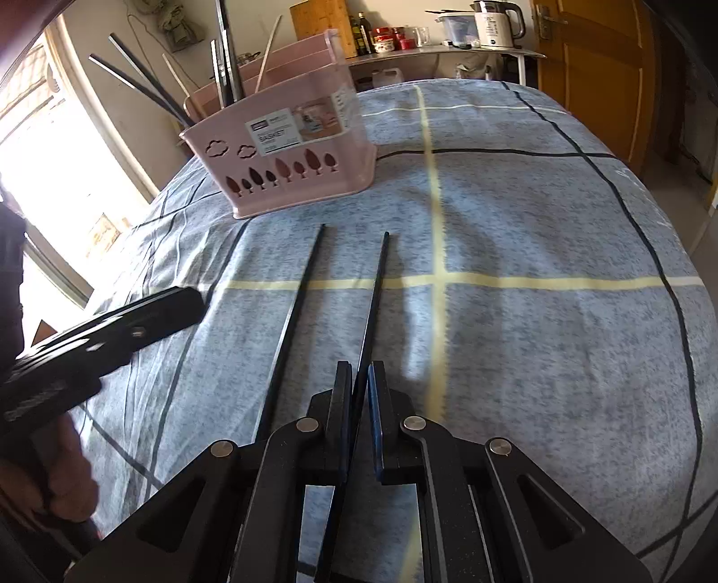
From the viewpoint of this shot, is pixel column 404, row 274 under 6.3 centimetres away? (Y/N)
N
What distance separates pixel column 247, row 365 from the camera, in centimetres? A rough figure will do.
15 centimetres
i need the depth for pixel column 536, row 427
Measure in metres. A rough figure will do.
0.09 metres
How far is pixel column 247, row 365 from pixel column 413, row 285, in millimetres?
105 millimetres
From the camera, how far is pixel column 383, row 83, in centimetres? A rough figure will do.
110 centimetres
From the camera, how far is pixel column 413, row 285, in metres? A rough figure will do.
0.15 metres
